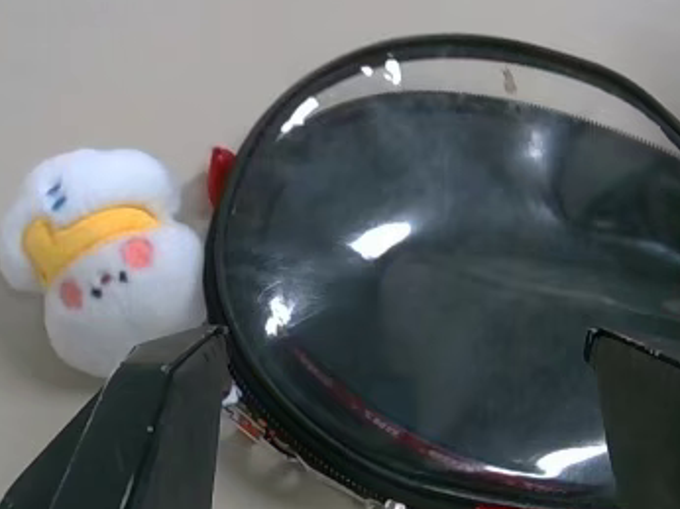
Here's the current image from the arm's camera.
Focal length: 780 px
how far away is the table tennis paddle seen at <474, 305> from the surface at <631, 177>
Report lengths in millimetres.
Straight line: 74 mm.
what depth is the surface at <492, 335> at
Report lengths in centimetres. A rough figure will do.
The camera is 22 cm from the surface at <492, 335>.
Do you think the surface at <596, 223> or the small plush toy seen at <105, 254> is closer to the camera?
That's the small plush toy seen at <105, 254>.
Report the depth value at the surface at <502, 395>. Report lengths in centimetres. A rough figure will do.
The camera is 21 cm from the surface at <502, 395>.
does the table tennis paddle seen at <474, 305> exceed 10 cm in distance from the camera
Yes
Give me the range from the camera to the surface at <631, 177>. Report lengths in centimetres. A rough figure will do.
I'd estimate 25 cm.
